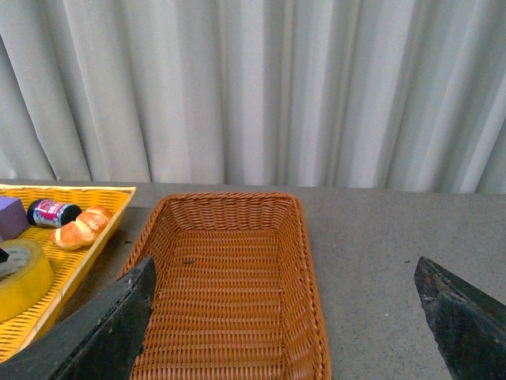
**In the camera view, is neither 'the gripper is left of the tape' nor 'the tape is right of the gripper' false?**
No

**Imagine arms parked at each side of the frame. Which arm, left or right, would need to stretch less to reach the tape?**
Left

**If you stood opposite the camera facing the lens, which side is the yellow tray at pixel (20, 326) on, left or right?**
Right

